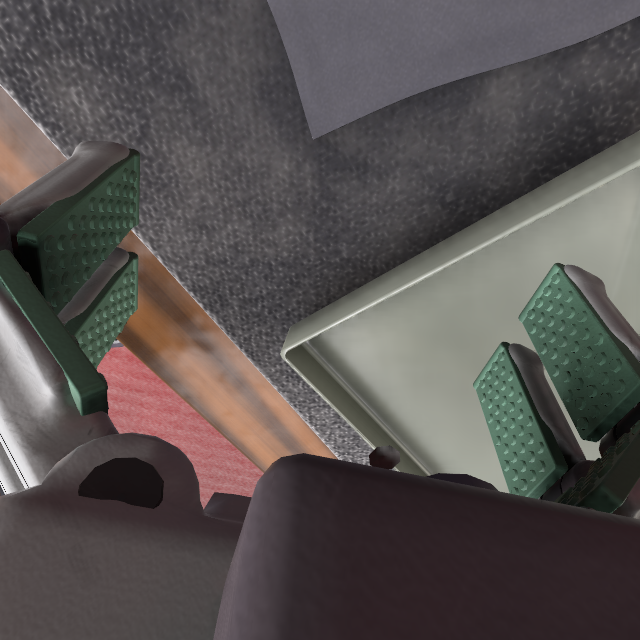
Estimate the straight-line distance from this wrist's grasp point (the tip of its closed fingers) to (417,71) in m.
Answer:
0.198

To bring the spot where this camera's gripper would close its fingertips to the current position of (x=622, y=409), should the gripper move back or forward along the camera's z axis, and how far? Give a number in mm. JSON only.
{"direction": "back", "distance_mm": 39}

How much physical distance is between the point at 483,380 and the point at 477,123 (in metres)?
0.206

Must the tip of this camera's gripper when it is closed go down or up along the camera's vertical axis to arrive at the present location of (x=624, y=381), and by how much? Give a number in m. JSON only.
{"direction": "down", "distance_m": 0.023}

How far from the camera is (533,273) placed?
310 mm

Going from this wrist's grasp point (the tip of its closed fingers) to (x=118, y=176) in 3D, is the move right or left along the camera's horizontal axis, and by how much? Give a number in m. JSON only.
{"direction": "left", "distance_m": 0.050}

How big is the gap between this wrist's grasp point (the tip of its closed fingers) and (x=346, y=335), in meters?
0.237

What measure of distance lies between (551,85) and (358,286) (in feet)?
0.603

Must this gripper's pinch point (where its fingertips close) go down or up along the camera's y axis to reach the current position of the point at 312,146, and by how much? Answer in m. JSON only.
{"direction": "up", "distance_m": 0.105}

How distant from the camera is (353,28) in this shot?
0.259 metres

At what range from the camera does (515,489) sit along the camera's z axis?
0.122m

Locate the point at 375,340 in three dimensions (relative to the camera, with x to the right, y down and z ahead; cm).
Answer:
(4.4, 1.6, 36.9)

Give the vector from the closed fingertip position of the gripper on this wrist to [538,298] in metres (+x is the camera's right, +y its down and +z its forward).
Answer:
(0.058, 0.004, -0.006)

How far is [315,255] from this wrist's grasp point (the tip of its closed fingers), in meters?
0.226

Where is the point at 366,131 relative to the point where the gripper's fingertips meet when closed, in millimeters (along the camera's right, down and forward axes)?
(26, -111, 162)

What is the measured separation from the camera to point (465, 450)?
42.9cm

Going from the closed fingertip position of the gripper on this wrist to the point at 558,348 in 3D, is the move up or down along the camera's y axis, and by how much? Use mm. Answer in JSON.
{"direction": "down", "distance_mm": 17}

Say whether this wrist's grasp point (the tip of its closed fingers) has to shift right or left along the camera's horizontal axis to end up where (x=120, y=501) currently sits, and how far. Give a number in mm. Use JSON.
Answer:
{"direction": "left", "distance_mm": 24}

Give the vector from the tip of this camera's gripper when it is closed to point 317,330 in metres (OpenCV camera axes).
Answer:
(-0.006, 0.018, 0.201)

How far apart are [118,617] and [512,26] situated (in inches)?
12.22
